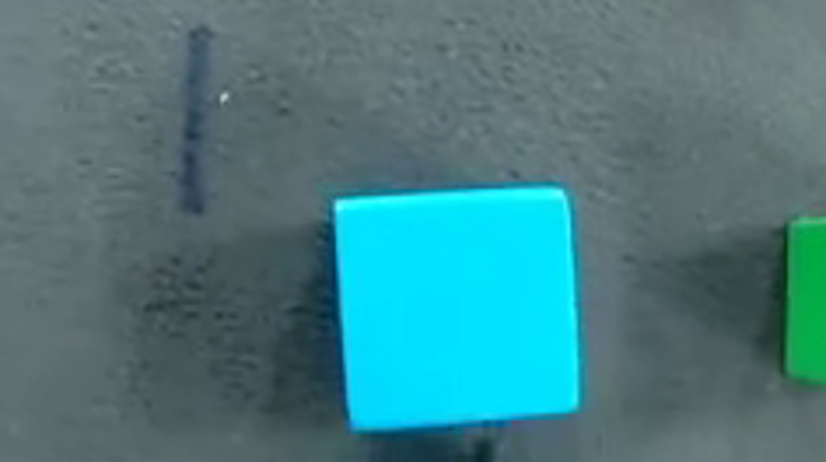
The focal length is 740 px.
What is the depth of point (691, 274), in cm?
12.7
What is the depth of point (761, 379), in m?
0.13
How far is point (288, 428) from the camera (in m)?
0.12
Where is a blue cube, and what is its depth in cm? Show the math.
Pixel: (456, 281)
Endpoints: (340, 316), (574, 300)
Apparent span = sqrt((574 - 340)**2 + (316 - 300)**2) = 235 px
Actual span ~ 3.0 cm
Distance = focal length * actual span / apparent span = 740 * 3.0 / 235 = 9.4 cm
